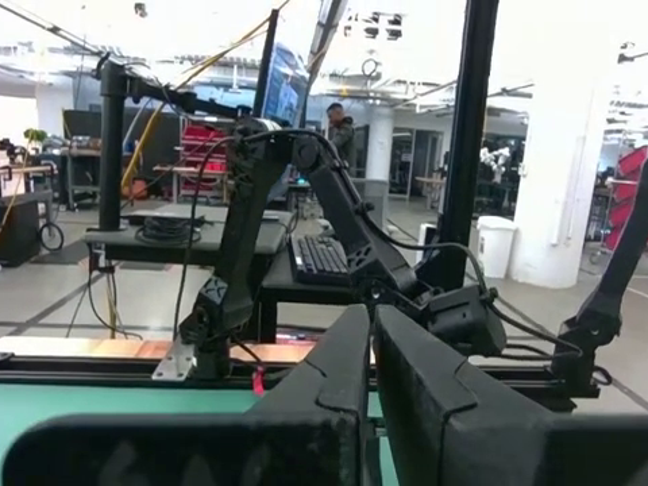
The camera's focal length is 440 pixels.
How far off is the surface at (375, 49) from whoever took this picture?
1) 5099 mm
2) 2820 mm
1
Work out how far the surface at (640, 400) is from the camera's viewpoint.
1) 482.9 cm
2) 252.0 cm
2
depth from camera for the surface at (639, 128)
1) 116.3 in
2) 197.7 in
2
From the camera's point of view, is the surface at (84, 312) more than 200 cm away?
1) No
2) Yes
2
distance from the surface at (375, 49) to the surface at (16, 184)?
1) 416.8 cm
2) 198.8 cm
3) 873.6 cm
1
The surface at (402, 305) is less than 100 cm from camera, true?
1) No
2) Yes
2
